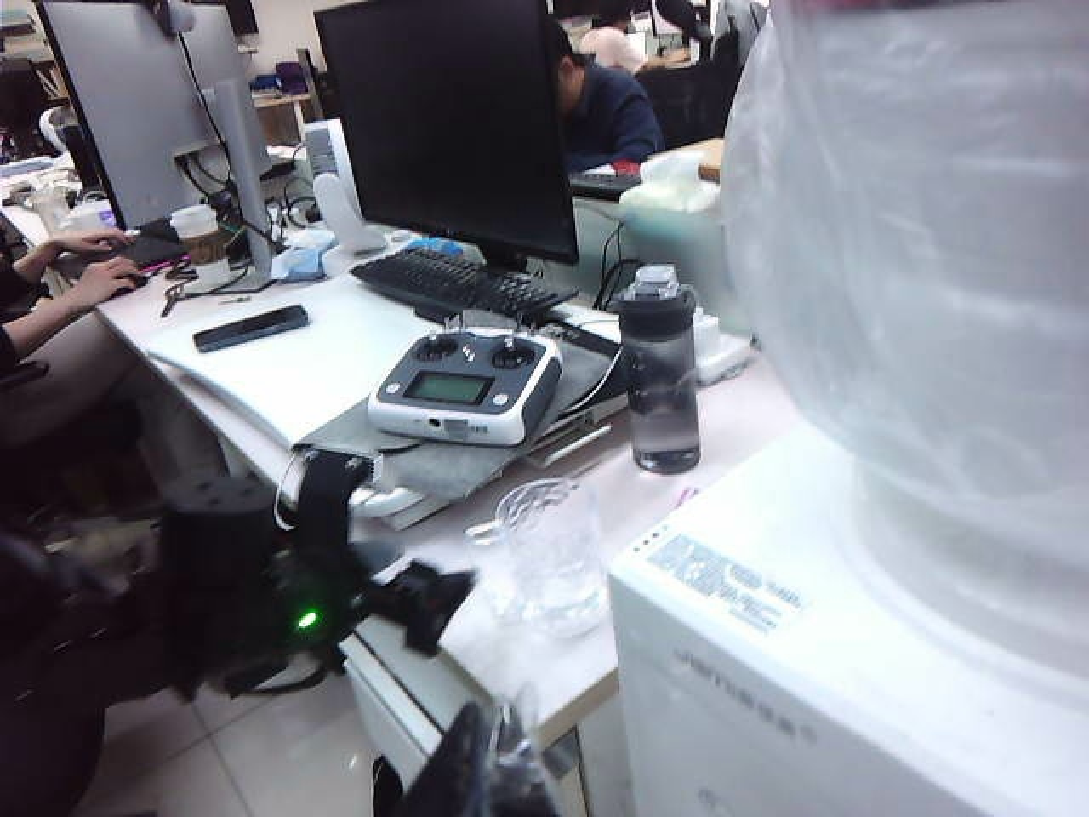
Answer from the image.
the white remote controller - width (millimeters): 168
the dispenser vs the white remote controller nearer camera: dispenser
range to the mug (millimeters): 679
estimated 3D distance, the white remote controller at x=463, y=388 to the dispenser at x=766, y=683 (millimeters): 512
